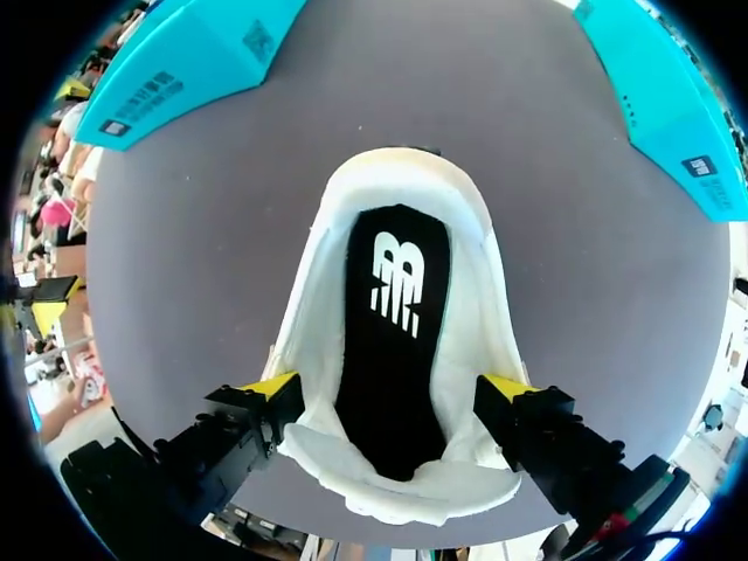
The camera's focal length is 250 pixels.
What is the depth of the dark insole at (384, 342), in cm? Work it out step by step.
Actual size ≈ 5.3 cm
Opposite edges: (345, 341), (436, 344)
Size in pixels = sqrt((436 - 345)^2 + (344 - 341)^2) = 91 px
Distance = focal length * actual size / size in pixels = 250 * 5.3 / 91 = 14.6 cm
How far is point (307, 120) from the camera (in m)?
0.165
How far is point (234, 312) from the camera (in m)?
0.192
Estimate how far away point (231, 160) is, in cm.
17.4
